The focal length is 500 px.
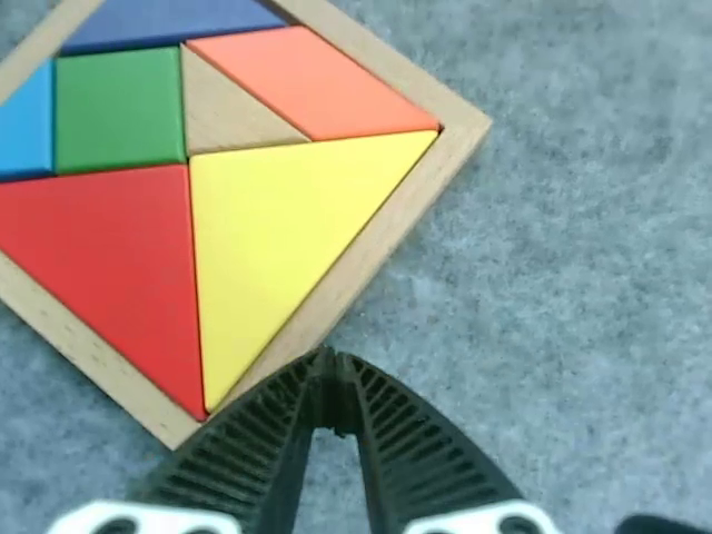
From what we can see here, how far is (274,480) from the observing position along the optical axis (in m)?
0.084

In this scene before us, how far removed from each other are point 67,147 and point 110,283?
0.130ft

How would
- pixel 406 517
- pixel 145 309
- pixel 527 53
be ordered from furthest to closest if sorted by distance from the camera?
pixel 527 53 > pixel 145 309 > pixel 406 517

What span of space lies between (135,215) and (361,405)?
7.9 cm

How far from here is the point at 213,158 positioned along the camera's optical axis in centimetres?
13.5

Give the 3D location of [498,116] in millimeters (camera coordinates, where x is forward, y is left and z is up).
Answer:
(148, -38, 44)

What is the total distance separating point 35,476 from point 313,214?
100 mm

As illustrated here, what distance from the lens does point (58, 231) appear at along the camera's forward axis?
0.132 meters

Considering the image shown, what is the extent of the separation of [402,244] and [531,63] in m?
0.067

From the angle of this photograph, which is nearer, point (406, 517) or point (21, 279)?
point (406, 517)

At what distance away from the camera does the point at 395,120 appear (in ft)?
0.456

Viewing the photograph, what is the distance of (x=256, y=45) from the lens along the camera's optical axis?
0.143m

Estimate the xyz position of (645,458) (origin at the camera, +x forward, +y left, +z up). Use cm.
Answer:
(13.3, -7.3, -5.1)

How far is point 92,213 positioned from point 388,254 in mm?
79

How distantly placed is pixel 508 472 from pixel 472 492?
0.187 feet

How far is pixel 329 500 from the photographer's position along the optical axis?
0.130m

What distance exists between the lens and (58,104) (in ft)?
0.453

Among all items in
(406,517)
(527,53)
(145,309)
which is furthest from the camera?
(527,53)

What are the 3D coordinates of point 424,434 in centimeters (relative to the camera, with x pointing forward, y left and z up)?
(9.5, -1.1, -3.2)

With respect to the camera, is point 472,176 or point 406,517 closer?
point 406,517

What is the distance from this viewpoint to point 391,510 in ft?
0.260

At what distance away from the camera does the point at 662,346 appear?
0.450 ft

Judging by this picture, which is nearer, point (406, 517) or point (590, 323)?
point (406, 517)
